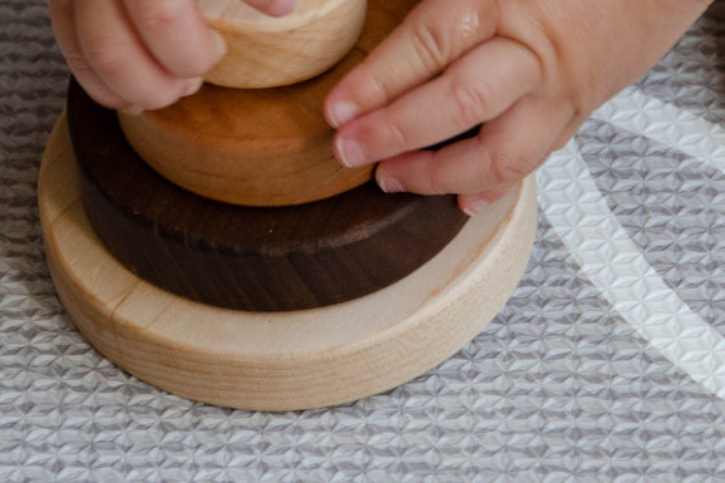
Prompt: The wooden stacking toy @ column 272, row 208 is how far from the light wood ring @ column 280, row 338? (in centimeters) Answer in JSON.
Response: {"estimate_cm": 2.7}

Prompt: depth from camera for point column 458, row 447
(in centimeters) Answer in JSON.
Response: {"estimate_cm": 51.4}

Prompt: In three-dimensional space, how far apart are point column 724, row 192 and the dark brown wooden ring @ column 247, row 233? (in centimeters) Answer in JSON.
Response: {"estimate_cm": 11.5}

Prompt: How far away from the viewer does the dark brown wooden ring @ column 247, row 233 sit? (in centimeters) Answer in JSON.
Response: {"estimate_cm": 48.5}

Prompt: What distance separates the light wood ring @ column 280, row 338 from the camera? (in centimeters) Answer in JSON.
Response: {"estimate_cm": 49.8}

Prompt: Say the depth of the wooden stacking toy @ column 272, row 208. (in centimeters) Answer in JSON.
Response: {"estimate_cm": 49.1}

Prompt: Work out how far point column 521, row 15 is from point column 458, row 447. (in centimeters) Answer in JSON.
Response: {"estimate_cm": 9.2}

